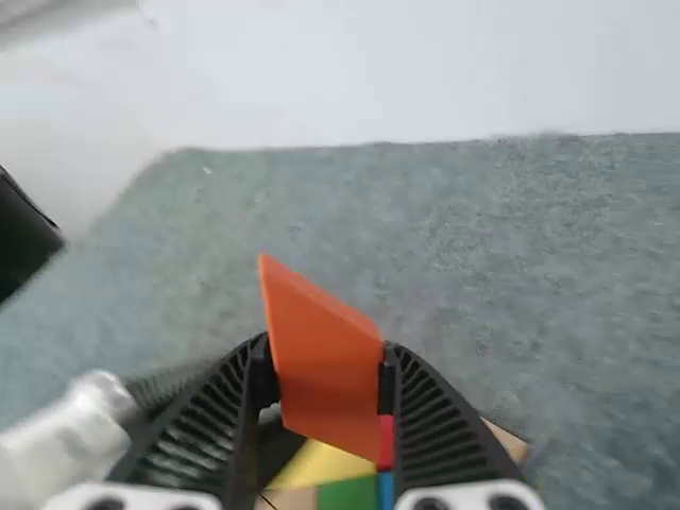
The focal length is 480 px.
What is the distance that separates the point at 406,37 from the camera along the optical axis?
420 millimetres

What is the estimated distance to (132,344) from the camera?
42.9cm

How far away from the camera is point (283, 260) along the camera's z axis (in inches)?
17.17

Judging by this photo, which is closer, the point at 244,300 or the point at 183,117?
the point at 244,300

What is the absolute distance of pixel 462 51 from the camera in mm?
410

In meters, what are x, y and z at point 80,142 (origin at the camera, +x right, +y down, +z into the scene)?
(-0.428, -0.179, 0.760)

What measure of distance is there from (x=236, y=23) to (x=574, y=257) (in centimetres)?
38.1

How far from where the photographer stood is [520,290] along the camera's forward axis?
328 mm

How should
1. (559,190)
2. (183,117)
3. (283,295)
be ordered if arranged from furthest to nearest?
(183,117), (559,190), (283,295)

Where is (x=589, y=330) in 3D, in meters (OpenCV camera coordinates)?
(0.145, 0.046, 0.293)

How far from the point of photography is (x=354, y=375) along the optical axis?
4.87 inches

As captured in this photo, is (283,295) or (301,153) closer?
(283,295)

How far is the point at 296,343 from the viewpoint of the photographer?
0.385 feet

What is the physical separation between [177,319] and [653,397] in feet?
1.19

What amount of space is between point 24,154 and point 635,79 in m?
0.94

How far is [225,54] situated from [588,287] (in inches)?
16.53

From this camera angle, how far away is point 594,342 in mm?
288

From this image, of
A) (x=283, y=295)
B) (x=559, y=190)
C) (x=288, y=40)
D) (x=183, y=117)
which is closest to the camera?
(x=283, y=295)

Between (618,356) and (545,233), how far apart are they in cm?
10.7

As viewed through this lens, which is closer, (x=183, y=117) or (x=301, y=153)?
(x=301, y=153)

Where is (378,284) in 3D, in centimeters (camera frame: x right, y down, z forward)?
(2.2, 2.2, 37.6)

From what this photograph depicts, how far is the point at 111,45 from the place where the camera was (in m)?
0.56

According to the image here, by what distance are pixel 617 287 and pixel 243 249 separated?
321 millimetres
